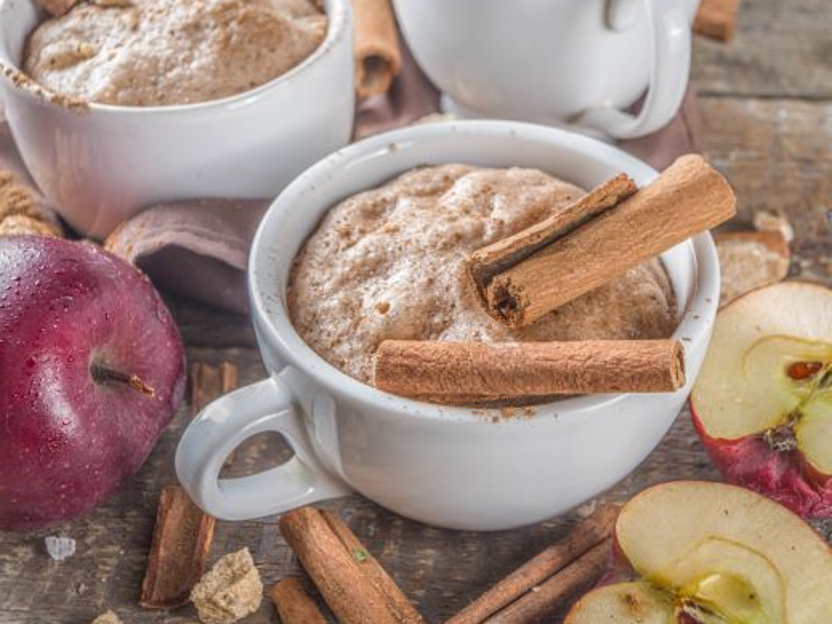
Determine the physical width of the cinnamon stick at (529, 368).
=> About 0.4 inches across.
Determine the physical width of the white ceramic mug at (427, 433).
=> About 3.7 inches across.
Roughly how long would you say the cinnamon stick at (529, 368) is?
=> My estimate is 2.7 inches.
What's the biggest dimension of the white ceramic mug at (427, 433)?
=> Roughly 5.2 inches.
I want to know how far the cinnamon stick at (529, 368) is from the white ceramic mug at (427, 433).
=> 1.1 inches or so.
